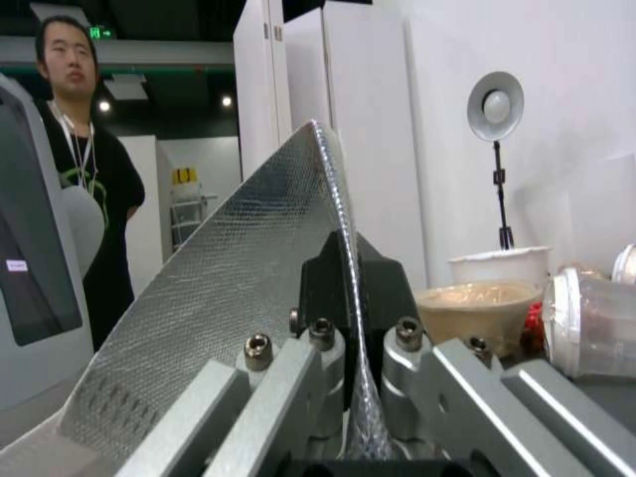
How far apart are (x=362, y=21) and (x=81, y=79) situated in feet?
3.82

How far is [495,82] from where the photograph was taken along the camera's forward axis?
30.38 inches

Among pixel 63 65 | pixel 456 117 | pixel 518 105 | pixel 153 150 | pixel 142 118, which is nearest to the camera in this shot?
pixel 518 105

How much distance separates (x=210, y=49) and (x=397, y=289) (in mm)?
4625

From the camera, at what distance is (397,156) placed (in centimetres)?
155.3

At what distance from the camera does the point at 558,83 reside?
906 mm

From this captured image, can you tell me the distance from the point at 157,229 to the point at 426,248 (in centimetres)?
264.5

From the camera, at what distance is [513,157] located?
1067mm

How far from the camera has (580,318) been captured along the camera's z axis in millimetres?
320

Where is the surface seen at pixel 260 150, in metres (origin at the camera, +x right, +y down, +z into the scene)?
(-0.263, -0.297, 1.433)

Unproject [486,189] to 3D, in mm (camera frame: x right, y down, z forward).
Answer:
(620, -142, 1193)

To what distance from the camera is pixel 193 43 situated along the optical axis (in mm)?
4045

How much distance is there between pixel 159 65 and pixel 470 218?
401.2 centimetres

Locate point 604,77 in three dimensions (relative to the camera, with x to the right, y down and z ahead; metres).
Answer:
(0.708, -0.303, 0.795)

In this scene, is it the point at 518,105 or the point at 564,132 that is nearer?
the point at 518,105

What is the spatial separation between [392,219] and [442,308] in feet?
3.69

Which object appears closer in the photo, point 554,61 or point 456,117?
point 554,61

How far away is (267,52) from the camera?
1.26 m

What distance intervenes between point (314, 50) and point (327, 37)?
74 mm

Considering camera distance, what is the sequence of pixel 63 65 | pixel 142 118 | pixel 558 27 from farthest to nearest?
pixel 142 118
pixel 63 65
pixel 558 27

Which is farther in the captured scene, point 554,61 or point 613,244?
point 554,61

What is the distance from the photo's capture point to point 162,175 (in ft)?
11.33

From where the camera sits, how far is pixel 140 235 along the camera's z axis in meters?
3.11
